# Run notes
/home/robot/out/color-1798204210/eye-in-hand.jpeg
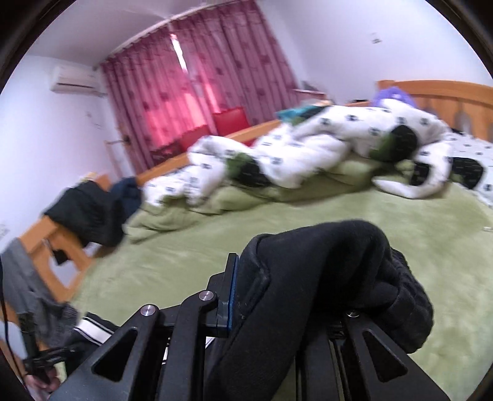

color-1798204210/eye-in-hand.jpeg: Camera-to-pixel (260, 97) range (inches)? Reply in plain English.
I'd estimate 79.2 inches.

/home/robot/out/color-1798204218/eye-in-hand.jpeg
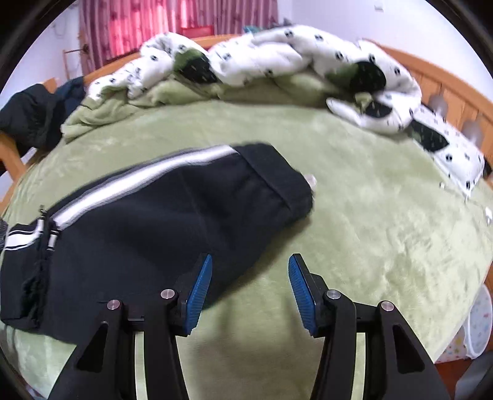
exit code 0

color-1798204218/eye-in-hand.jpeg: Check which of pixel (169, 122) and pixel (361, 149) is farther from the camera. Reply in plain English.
Pixel (169, 122) is further away.

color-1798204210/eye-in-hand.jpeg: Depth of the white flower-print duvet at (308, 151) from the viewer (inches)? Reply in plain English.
The depth is 20.8 inches.

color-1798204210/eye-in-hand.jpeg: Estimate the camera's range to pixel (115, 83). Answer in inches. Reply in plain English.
That's 64.0 inches.

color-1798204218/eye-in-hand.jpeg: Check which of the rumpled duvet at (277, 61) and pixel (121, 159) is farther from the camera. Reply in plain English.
The farther one is the rumpled duvet at (277, 61).

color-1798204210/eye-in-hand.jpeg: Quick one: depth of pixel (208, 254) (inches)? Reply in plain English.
21.6 inches, roughly.

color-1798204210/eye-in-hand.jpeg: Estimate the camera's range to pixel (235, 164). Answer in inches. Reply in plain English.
It's 26.4 inches away.

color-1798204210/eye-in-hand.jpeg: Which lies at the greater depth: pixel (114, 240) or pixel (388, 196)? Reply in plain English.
Pixel (114, 240), I'd say.

